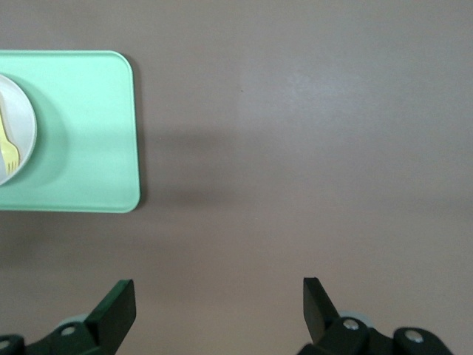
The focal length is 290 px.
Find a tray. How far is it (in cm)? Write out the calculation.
Position in the image: (81, 169)
Edge pixels: (69, 51), (69, 211)
Apparent size = 211 − 51 = 160 px
Actual size ≈ 27.1 cm
Depth = focal length × actual size / apparent size = 290 × 27.1 / 160 = 49.1 cm
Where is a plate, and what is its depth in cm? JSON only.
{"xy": [18, 118], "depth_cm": 47.9}
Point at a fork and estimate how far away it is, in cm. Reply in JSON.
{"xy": [10, 154], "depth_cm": 48.8}
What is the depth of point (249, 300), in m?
0.536
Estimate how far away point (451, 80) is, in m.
0.437
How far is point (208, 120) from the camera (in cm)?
46.9
